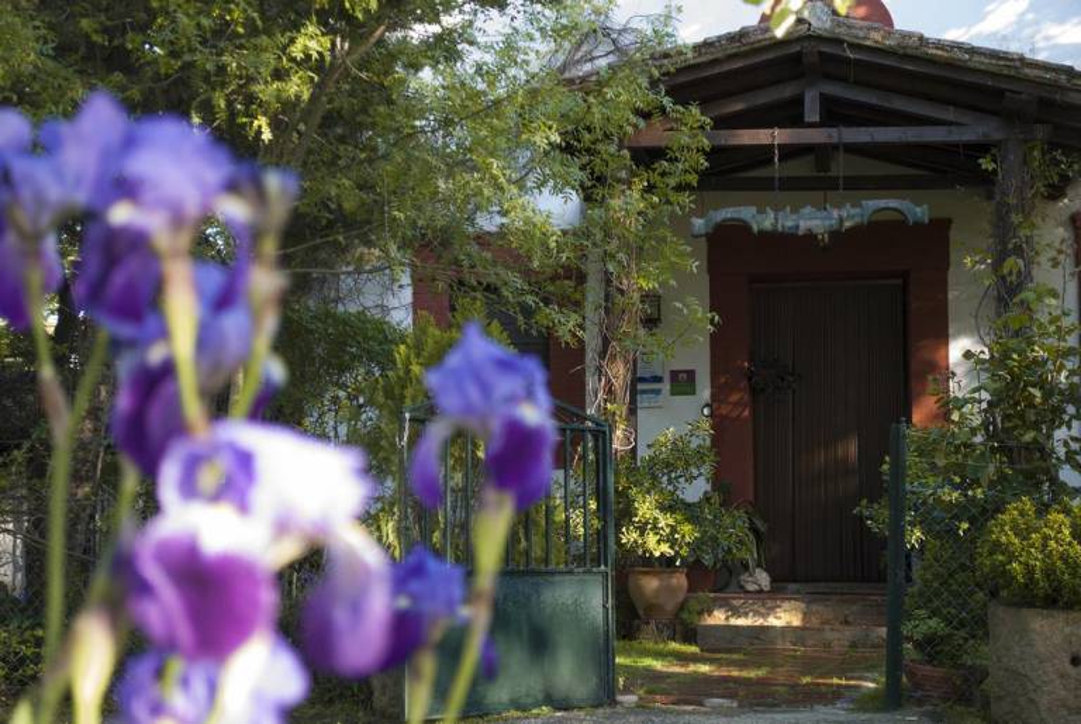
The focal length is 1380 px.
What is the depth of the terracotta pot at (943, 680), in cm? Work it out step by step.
Edge pixels: (904, 674), (981, 683)
True size ~ 36.6 cm
Size in pixels = sqrt((981 - 904)**2 + (683 - 674)**2) = 78 px
Distance from the camera = focal length * true size / size in pixels = 1380 * 36.6 / 78 = 647.5 cm
